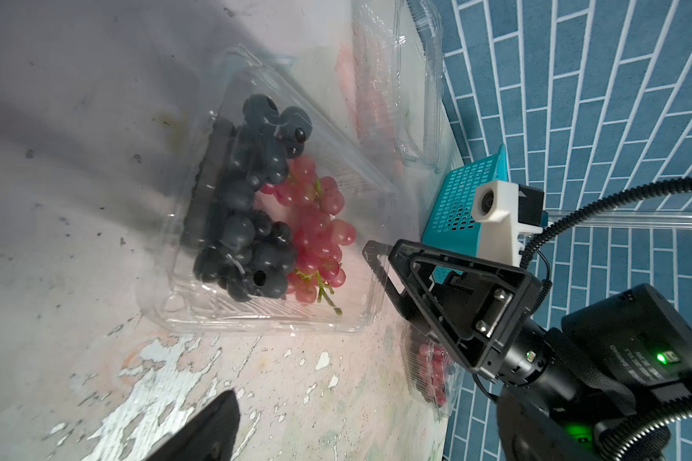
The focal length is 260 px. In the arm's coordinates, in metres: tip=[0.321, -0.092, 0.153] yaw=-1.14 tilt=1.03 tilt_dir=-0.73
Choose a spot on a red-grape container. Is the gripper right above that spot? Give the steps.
Red-grape container: pixel (278, 207)
Where the gripper would land: (187, 308)
Error right in the picture ≈ 0.045 m
Error up in the picture ≈ 0.061 m
Picture right, in the arm's axes = (cos(yaw), sin(yaw)) = (cos(-1.14), sin(-1.14)) = (0.418, -0.909)
Picture up, in the arm's axes = (-sin(yaw), cos(yaw)) = (0.909, 0.418)
Move = error right × picture right + error up × picture up = 0.045 × (0.418, -0.909) + 0.061 × (0.909, 0.418) = (0.074, -0.015) m
Goal = tip + move = (0.321, -0.092) + (0.074, -0.015) = (0.395, -0.107) m
Length of the move = √(0.074² + (-0.015)²) = 0.076 m
Lined up (within 0.02 m)? 0.076 ≥ 0.02, so no
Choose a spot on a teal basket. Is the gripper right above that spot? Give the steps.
Teal basket: pixel (453, 231)
Where the gripper would land: (187, 308)
Error right in the picture ≈ 0.360 m
Error up in the picture ≈ 0.023 m
Picture right, in the arm's axes = (cos(yaw), sin(yaw)) = (cos(-1.14), sin(-1.14)) = (0.418, -0.909)
Picture up, in the arm's axes = (-sin(yaw), cos(yaw)) = (0.909, 0.418)
Move = error right × picture right + error up × picture up = 0.360 × (0.418, -0.909) + 0.023 × (0.909, 0.418) = (0.171, -0.318) m
Goal = tip + move = (0.321, -0.092) + (0.171, -0.318) = (0.492, -0.410) m
Length of the move = √(0.171² + (-0.318)²) = 0.361 m
Lined up (within 0.02 m)? 0.361 ≥ 0.02, so no
